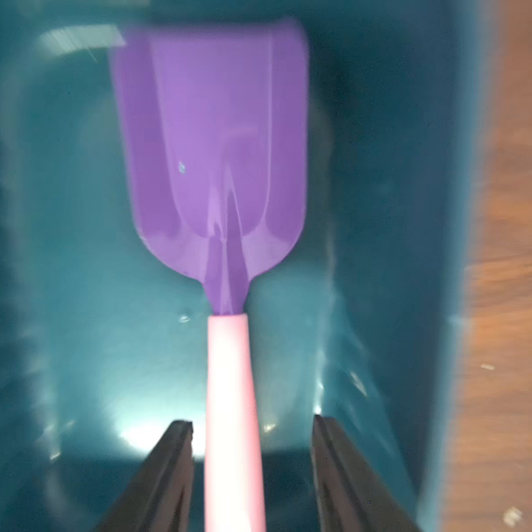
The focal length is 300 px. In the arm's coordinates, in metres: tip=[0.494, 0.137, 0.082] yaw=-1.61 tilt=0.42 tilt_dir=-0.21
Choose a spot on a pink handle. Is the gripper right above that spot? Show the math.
Pink handle: pixel (231, 399)
Spot straight below the gripper: (237, 403)
Error right in the picture: about -0.002 m
Error up in the picture: about 0.001 m
Picture right, in the arm's axes = (cos(yaw), sin(yaw)) = (cos(-1.61), sin(-1.61)) = (-0.039, -0.999)
Picture up, in the arm's axes = (-sin(yaw), cos(yaw)) = (0.999, -0.039)
Move = error right * picture right + error up * picture up = -0.002 * (-0.039, -0.999) + 0.001 * (0.999, -0.039) = (0.001, 0.002) m
New position = tip + move = (0.494, 0.137) + (0.001, 0.002) = (0.495, 0.139) m
Length of the move = sqrt(0.001^2 + 0.002^2) = 0.002 m
Lined up (within 0.02 m)? 0.002 < 0.02, so yes
